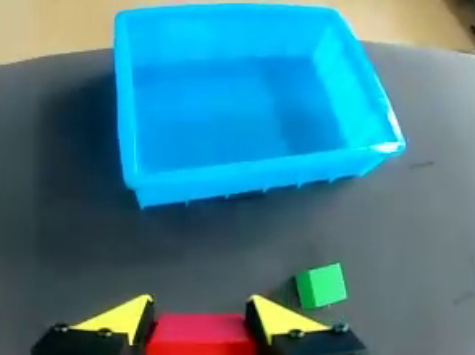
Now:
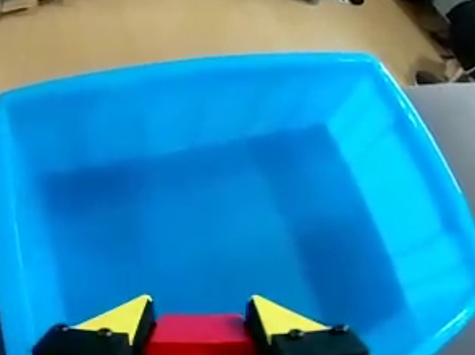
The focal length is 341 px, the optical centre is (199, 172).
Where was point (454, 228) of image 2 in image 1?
[380, 111]
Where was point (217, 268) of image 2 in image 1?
[229, 122]
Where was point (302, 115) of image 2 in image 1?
[292, 46]
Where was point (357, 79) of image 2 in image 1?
[326, 24]
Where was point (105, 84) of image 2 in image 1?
[177, 12]
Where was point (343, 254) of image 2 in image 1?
[312, 130]
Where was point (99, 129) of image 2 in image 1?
[170, 37]
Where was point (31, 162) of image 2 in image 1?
[130, 52]
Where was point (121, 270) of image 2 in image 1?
[174, 115]
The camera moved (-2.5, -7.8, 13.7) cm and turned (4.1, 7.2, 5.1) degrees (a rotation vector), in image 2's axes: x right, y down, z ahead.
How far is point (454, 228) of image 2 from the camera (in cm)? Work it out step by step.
Match in image 1: (380, 111)
Lens distortion: too large to triangulate
Depth ≈ 15.2 cm
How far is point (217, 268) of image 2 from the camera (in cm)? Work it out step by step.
Match in image 1: (229, 122)
Lens distortion: small
Without the rotation = (229, 122) rotated by (-4.1, -7.2, -5.1) degrees = (183, 146)
Shift in y = 146 - 268 = -122 px
Pixels from centre = 146 - 172 = -26 px
Depth = (focal length × move down - pixels from centre × move ahead) / shift = (341 × (-7.8) - (-26) × 13.7) / (-122) = (-2659.8 - (-356.2)) / (-122) = -2303.6 / (-122) = 18.9 cm
